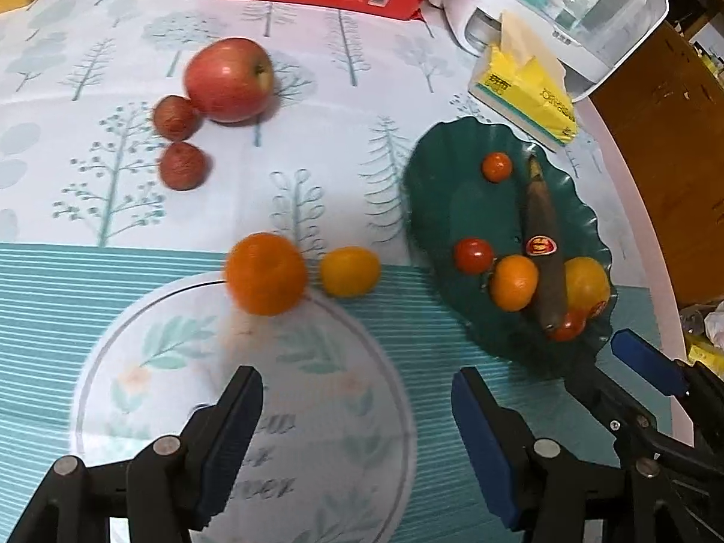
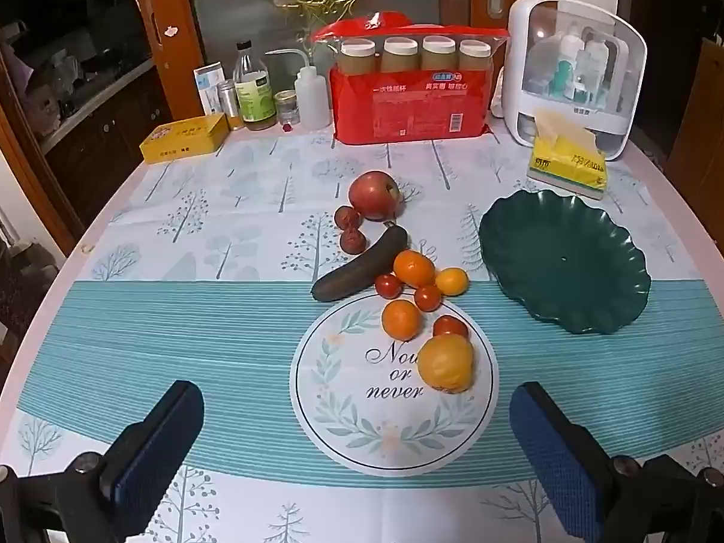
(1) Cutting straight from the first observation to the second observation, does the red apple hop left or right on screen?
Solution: right
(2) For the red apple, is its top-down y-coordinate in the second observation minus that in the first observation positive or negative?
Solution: positive
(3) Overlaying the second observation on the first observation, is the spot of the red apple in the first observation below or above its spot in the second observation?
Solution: above
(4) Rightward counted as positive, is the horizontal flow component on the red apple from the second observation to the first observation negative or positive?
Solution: negative
